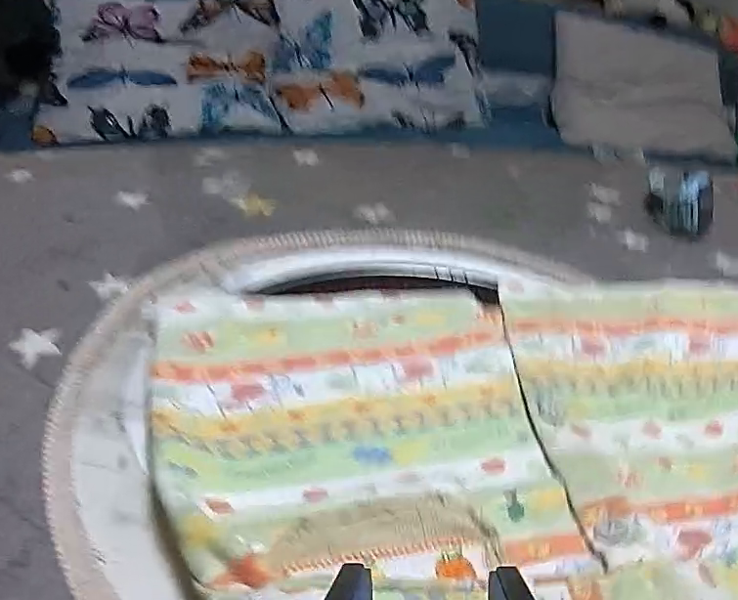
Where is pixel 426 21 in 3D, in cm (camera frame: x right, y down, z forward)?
(14.6, -77.7, 191.7)

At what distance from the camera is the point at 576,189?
0.573 m

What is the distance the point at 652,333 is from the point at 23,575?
0.317m

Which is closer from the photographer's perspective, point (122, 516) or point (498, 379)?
point (122, 516)

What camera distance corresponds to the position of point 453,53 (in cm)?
194.5

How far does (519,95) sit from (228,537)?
208.5cm

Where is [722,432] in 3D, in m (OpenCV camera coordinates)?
(0.162, 0.057, 0.301)

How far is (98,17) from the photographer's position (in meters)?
1.722

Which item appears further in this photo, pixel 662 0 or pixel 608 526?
pixel 662 0

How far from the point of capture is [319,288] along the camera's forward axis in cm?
38.8

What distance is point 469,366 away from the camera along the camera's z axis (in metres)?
0.330

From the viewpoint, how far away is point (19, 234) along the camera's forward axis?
0.417 meters

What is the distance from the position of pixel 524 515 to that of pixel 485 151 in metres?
0.435

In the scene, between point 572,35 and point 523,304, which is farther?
point 572,35

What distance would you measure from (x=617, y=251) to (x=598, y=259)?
2.6 cm

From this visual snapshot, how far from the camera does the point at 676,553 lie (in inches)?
9.17

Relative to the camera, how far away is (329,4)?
1.854 metres
